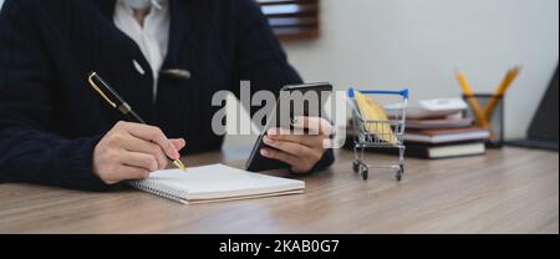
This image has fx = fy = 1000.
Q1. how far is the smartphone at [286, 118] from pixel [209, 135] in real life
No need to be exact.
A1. Approximately 38 cm.

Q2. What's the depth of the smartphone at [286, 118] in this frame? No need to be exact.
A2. It's about 116 cm away.

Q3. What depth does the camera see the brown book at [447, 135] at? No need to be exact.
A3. That's 142 cm.

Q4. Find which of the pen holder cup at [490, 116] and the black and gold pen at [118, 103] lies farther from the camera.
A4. The pen holder cup is further.

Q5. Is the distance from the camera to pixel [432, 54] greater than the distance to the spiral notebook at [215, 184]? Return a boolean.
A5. true

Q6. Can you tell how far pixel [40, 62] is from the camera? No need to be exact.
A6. Maybe 131 cm.

